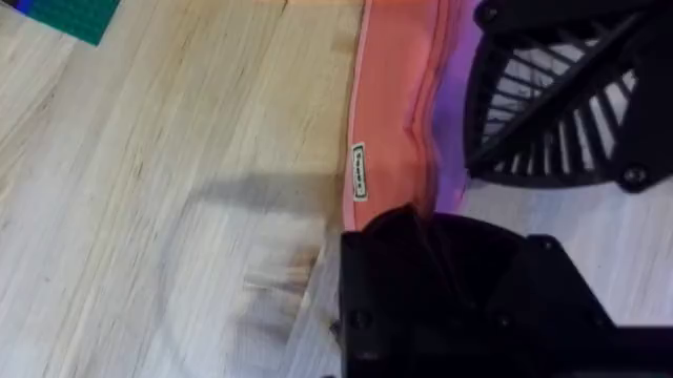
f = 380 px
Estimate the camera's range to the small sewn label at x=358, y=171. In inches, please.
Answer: 8.9 inches
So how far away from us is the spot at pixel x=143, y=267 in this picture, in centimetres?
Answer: 27.8 centimetres
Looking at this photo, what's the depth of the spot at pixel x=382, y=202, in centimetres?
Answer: 20.6 centimetres
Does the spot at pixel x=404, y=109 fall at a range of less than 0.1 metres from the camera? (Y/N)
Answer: N
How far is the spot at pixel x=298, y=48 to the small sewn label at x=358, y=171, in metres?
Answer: 0.127 metres
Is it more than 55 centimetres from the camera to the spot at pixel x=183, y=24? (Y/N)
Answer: N
